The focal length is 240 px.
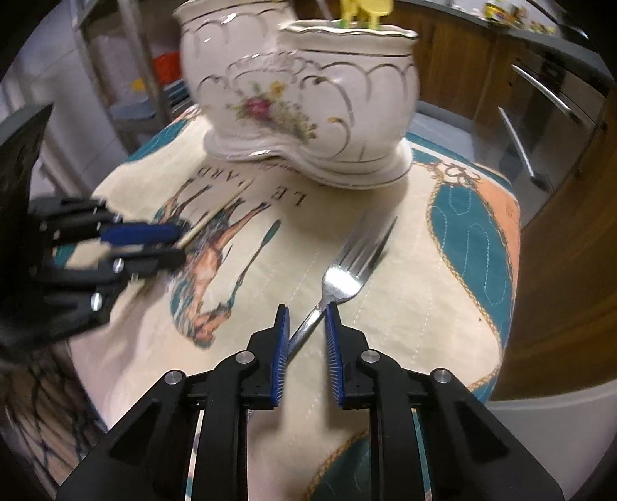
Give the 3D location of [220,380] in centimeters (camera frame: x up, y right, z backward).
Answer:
(-3.9, -2.7, -6.2)

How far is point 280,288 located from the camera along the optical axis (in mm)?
136

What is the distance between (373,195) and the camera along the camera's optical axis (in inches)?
6.68

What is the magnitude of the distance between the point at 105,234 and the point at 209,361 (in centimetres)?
10.8

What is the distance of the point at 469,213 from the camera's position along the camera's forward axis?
156 mm

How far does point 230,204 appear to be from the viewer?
0.172 meters

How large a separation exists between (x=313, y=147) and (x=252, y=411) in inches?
6.17

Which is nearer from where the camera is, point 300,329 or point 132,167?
point 300,329

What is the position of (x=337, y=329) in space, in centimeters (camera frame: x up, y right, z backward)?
(-3.2, 1.2, -9.6)

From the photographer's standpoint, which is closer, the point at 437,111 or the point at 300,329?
the point at 300,329

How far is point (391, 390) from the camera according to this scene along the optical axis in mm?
60

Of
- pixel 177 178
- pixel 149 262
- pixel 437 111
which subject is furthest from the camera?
pixel 437 111

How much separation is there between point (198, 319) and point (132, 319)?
0.056m

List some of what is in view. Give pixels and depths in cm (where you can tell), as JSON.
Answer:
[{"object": "oven", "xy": [540, 89]}, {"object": "steel fork", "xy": [347, 269], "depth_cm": 14.0}]

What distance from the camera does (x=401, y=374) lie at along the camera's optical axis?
2.64 inches

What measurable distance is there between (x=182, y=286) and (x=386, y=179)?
151 millimetres

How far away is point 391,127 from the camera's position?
0.382ft

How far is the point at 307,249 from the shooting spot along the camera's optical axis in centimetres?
15.0
